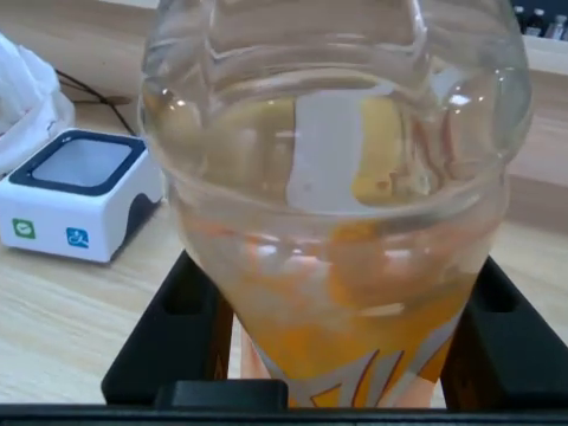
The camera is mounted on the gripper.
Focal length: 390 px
depth of point x=4, y=117: 535 millimetres
point x=135, y=226 range from camera: 369 millimetres
direct distance point x=566, y=97–point x=129, y=226: 535 millimetres
estimated 3D distance, point x=135, y=226 to point x=4, y=117: 327 millimetres
point x=566, y=97-point x=111, y=322 closer to camera: Point x=111, y=322
sensor-to-point x=539, y=146 distance: 514 millimetres
